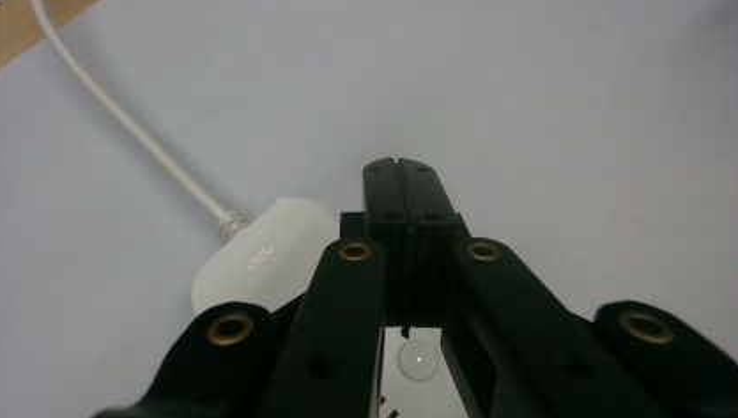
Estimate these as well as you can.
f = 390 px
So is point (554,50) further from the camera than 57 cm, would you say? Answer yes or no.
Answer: No
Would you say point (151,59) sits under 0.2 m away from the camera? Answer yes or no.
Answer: No
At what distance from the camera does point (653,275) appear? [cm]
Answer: ~19 cm
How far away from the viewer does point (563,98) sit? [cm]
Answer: ~23 cm
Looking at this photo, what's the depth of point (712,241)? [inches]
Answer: ~8 in
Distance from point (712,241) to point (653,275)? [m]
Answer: ~0.04 m
